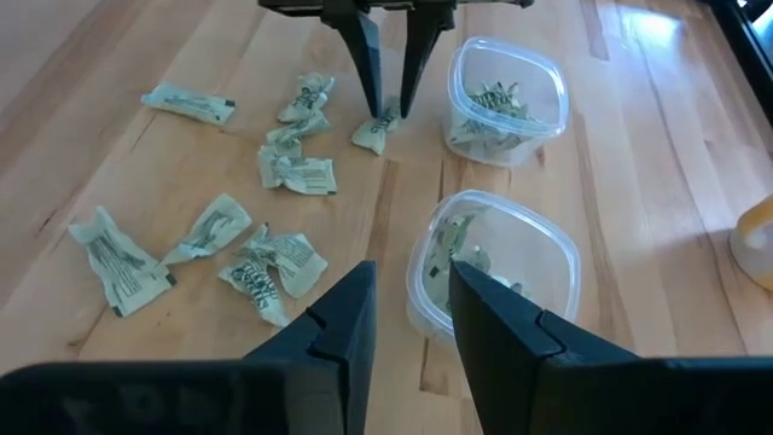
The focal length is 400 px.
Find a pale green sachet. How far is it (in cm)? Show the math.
Pixel: (210, 109)
Endpoints: (150, 93), (231, 114)
Size in the image = sqrt((231 - 150)^2 + (114 - 93)^2) = 84 px
Real size: about 6.1 cm
Distance from the camera = focal length * real size / size in the image = 400 * 6.1 / 84 = 29.0 cm
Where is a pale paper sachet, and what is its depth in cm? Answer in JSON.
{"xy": [135, 277], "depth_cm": 21.6}
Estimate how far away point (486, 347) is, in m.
0.079
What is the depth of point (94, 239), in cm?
22.0
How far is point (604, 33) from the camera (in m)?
0.452
